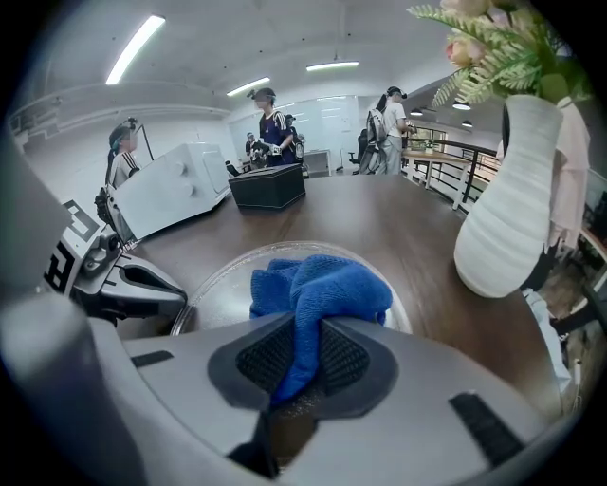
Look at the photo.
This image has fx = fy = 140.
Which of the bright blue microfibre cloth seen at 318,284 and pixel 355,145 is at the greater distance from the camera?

pixel 355,145

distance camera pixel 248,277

Approximately 18.2 centimeters.

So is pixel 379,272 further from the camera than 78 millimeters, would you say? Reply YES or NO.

YES.

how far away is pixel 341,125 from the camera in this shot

The camera is 347.4 centimeters from pixel 341,125.

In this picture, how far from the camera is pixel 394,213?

About 26.7 centimeters from the camera.

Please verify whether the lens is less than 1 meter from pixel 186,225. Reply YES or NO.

YES.

